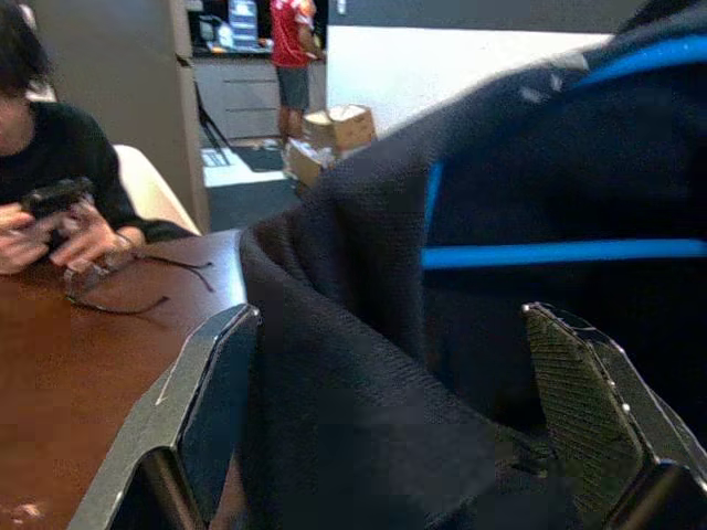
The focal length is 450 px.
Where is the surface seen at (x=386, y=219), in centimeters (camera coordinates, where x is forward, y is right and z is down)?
(10.6, 0.7, -1.0)

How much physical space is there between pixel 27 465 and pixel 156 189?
0.74 metres

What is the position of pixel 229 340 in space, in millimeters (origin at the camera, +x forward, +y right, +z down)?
(89, -25, 15)

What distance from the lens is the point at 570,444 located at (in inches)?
3.41

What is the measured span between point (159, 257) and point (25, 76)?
0.33 metres

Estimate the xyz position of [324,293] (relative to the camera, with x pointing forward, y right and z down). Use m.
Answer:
(0.116, -0.008, 0.008)

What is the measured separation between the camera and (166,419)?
2.72 inches

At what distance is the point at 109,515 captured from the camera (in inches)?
2.49

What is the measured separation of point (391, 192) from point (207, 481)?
6.9 centimetres

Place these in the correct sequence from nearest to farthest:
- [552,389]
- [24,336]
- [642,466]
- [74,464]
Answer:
[642,466] < [552,389] < [74,464] < [24,336]

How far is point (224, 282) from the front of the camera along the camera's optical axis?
62.4 centimetres

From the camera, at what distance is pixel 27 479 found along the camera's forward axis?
0.35 meters

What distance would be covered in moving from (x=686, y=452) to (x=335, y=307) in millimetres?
71

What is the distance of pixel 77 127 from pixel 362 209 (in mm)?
919

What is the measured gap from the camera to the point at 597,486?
0.08 metres

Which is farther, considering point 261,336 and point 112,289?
point 112,289

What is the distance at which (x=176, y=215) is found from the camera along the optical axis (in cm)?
101.5

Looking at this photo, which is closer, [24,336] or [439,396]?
[439,396]

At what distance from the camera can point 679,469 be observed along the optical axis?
0.06 metres

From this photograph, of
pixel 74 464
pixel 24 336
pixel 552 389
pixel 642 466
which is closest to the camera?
pixel 642 466

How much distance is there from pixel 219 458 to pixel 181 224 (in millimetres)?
1023

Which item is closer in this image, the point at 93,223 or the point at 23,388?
the point at 23,388

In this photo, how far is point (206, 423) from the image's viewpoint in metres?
0.07
